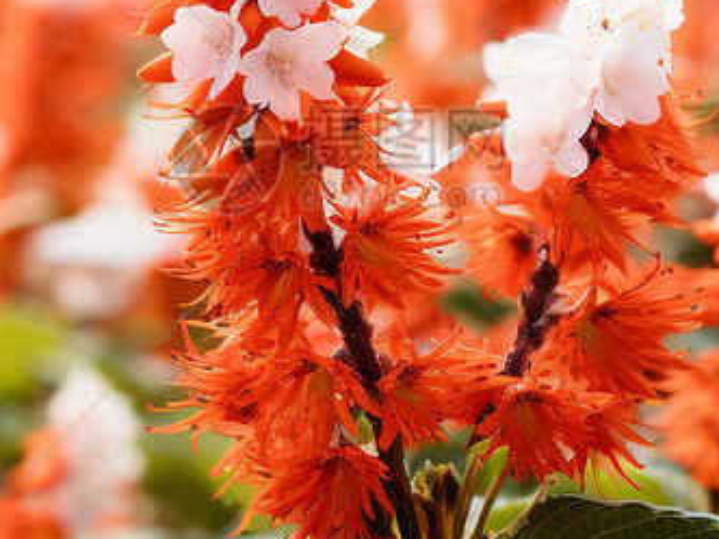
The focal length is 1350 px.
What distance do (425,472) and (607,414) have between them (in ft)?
0.69

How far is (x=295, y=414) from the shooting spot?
1.08 metres

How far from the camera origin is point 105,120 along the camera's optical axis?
18.6ft

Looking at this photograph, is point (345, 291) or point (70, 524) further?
point (70, 524)

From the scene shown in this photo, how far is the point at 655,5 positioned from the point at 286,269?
13.9 inches

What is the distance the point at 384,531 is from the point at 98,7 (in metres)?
3.26

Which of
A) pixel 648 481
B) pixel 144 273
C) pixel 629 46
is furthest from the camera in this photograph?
pixel 144 273

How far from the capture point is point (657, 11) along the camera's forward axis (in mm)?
1046

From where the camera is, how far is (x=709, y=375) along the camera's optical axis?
1442 millimetres

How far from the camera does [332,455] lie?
42.8 inches

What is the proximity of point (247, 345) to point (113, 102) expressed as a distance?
5378 millimetres

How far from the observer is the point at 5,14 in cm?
488

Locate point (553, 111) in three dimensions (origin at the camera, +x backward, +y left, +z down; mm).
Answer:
(-1047, -151, -123)

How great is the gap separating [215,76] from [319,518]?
0.36 m

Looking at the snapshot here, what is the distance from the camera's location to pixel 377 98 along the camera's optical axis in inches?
43.5

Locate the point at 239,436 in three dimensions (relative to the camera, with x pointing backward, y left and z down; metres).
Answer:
(-1.13, 0.10, 0.14)

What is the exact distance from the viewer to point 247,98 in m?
1.01

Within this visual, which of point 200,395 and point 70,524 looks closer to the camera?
point 200,395

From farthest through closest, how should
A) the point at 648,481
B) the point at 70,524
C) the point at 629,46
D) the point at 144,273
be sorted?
1. the point at 144,273
2. the point at 70,524
3. the point at 648,481
4. the point at 629,46

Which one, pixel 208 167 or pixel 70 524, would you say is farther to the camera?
pixel 70 524

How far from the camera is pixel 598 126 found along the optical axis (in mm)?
1083

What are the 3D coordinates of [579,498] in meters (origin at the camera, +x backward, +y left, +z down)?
(-1.16, -0.19, 0.19)

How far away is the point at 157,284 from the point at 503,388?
2292mm
